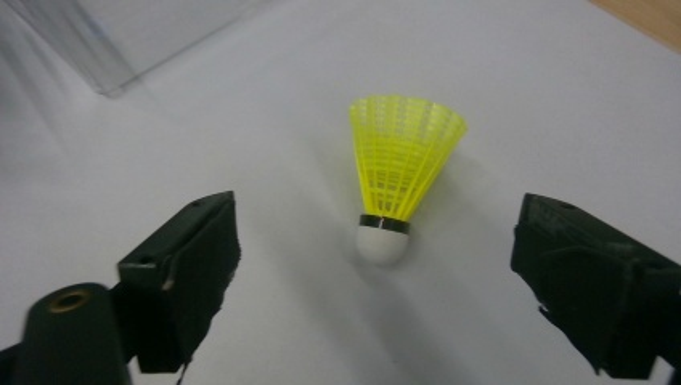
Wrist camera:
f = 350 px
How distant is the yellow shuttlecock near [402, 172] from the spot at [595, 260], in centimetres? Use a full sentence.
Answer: The direct distance between the spot at [595, 260] and the yellow shuttlecock near [402, 172] works out to 11.0 cm.
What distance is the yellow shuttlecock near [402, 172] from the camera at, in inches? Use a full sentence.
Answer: The yellow shuttlecock near [402, 172] sits 6.8 in from the camera.
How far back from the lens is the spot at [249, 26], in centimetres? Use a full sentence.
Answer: The distance between the lens and the spot at [249, 26] is 26.5 cm.
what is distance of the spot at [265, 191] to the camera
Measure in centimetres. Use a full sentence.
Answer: In camera coordinates, the spot at [265, 191] has a depth of 21.2 cm.
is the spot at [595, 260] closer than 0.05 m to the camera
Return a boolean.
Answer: False
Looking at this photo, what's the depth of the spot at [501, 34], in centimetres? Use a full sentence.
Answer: Seen from the camera, the spot at [501, 34] lies at a depth of 25.9 cm.
